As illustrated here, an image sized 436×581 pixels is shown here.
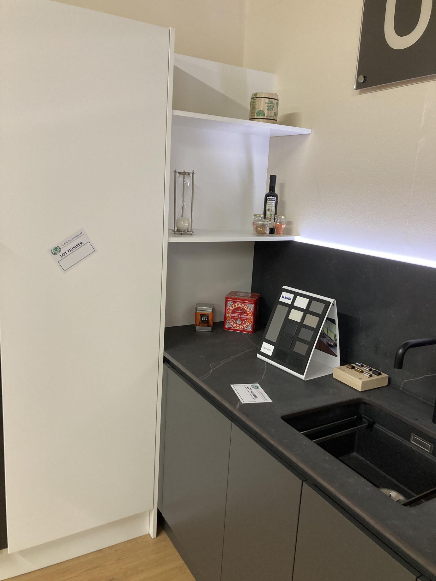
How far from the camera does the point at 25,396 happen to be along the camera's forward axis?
1.73 m

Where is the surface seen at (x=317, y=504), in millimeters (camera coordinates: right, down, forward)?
(255, 548, 1182)

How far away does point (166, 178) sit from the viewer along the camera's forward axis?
5.96ft

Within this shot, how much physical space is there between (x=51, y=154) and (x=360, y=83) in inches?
47.0

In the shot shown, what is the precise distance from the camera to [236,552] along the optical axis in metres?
1.57

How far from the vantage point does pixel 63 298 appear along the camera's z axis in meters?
1.73

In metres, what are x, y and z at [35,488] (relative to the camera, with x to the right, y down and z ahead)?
(-0.72, 0.79, 1.83)

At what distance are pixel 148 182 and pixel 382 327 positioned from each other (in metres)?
1.06

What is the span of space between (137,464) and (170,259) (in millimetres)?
959

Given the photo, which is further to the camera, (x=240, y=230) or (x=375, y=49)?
(x=240, y=230)

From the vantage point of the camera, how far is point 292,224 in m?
2.25

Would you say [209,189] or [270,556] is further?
[209,189]

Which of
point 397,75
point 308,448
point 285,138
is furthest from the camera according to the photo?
point 285,138

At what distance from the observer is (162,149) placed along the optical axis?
1.78 m

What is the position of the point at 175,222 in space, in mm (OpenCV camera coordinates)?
(-194, -312, 2119)

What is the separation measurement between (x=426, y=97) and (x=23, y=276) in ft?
5.02

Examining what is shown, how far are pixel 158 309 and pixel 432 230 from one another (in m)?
1.08

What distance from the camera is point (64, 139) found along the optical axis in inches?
63.4

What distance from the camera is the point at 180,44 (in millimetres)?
2289

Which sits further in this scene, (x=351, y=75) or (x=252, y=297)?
(x=252, y=297)

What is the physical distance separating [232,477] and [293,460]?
1.28ft

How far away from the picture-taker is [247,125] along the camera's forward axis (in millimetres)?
1966

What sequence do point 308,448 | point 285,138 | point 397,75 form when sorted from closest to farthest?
point 308,448 → point 397,75 → point 285,138
